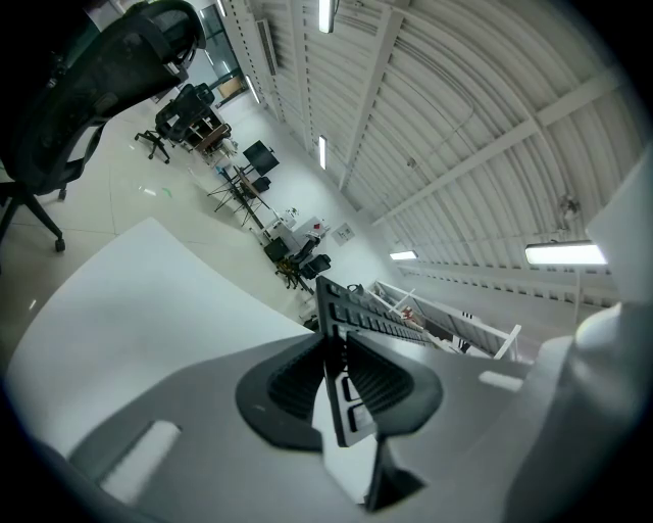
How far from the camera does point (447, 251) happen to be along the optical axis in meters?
2.401

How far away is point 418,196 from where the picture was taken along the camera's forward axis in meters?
2.029

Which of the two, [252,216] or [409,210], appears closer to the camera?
[409,210]

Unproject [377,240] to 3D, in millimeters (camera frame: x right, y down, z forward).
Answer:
(1390, -473, 4289)

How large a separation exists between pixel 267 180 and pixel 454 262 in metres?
4.974

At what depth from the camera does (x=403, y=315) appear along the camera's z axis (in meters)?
2.281

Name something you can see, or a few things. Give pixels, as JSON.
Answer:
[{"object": "keyboard", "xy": [335, 307]}]

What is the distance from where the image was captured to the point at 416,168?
1860 mm

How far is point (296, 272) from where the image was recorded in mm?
3056

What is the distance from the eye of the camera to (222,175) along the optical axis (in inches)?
147.35

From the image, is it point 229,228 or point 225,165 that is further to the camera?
point 225,165

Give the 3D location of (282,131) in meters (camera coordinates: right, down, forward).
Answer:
(-1.491, -4.060, 4.061)

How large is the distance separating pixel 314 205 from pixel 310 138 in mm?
1947

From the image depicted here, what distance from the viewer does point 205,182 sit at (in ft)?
7.817

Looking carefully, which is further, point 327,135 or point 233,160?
point 233,160

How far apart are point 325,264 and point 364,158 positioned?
99.52 inches

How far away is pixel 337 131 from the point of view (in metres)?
2.705

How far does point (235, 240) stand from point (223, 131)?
2.555 meters
